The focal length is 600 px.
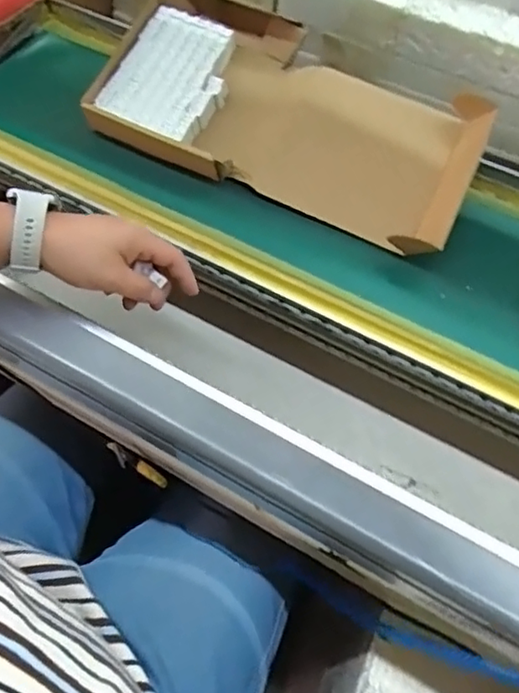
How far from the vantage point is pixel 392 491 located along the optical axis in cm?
43.2

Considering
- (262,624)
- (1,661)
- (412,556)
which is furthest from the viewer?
(262,624)

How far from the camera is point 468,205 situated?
53.0 cm

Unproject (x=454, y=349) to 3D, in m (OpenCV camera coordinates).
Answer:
(0.148, 0.000, 0.474)

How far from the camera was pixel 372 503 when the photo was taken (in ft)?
1.40

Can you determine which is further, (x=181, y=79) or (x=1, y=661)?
(x=181, y=79)

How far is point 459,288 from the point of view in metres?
0.51

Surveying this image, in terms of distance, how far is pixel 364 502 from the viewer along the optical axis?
1.404ft

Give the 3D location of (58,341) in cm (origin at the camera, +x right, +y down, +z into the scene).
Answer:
(-15.6, -0.5, 45.6)

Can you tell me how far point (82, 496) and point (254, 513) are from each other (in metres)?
0.22

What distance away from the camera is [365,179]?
56.2 centimetres

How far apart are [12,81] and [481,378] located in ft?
1.66

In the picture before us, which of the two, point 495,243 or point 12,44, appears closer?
point 495,243

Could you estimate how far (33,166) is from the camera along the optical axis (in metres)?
0.52

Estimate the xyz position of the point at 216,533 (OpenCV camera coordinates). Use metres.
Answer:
(-0.042, 0.171, 0.584)

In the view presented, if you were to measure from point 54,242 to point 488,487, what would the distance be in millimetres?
420

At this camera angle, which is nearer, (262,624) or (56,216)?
(56,216)

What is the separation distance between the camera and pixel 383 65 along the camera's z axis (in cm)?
66.2

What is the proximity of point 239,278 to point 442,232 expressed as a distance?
6.61 inches

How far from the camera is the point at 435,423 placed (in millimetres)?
574

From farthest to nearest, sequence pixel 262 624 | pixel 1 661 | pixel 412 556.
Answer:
1. pixel 262 624
2. pixel 412 556
3. pixel 1 661

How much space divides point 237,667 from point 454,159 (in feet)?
1.55

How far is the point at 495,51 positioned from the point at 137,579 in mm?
614
